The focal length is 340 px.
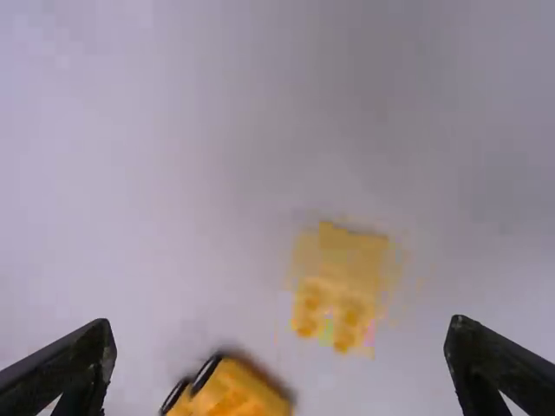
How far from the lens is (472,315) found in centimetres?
14.1

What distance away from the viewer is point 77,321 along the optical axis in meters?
0.273

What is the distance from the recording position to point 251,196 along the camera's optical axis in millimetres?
154

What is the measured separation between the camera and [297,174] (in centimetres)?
14.1

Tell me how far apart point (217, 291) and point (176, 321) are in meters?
0.050

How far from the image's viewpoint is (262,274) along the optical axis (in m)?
0.174

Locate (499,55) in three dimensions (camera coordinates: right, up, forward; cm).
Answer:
(6.5, 4.6, 9.9)

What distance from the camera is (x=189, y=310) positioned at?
0.691ft

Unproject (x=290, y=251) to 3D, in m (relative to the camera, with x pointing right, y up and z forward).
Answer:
(0.006, -0.019, 0.161)

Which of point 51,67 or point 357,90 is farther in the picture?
point 51,67

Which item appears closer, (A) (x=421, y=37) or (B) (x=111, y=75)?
(A) (x=421, y=37)

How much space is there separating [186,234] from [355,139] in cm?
10.3

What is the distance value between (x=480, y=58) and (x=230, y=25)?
84 mm

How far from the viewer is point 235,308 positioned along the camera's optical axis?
0.193 metres

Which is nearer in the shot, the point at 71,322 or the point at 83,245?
the point at 83,245

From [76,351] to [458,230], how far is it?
127 mm

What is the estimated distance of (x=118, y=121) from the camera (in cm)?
16.3

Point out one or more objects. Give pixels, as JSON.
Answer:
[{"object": "loose block", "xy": [340, 282]}]
